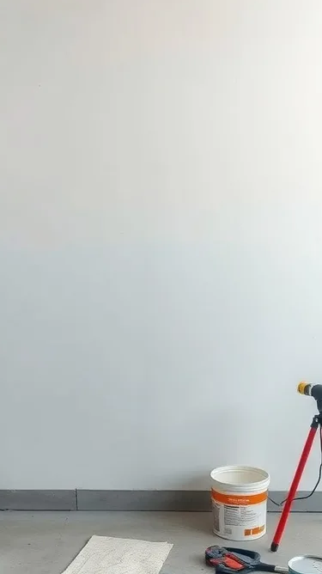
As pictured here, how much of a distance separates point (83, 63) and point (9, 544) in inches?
82.9

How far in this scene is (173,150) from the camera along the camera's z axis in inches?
124

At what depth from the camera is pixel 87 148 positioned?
10.4 feet

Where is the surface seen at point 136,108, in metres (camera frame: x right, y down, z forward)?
(-0.11, -0.80, 3.15)

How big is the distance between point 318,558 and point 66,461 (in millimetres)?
1360

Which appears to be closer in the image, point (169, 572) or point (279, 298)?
point (169, 572)

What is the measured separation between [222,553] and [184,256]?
1.30 metres

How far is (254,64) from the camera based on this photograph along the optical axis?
3.14 m

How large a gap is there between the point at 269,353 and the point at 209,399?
0.35 m

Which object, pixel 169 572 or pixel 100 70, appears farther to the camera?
pixel 100 70

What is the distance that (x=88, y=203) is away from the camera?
10.4 feet

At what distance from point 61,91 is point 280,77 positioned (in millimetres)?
976

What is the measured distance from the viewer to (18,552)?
8.73ft

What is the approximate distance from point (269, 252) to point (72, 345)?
3.26 feet

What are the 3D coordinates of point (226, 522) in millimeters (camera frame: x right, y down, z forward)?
(270, 971, 2819)

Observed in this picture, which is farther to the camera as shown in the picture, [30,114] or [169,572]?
[30,114]

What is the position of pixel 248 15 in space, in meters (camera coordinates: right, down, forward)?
(0.38, -1.19, 3.13)

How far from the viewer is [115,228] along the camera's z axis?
3.16 metres

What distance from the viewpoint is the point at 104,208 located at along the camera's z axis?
3162 mm

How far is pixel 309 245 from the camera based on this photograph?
10.4 ft

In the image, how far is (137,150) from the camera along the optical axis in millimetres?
3158
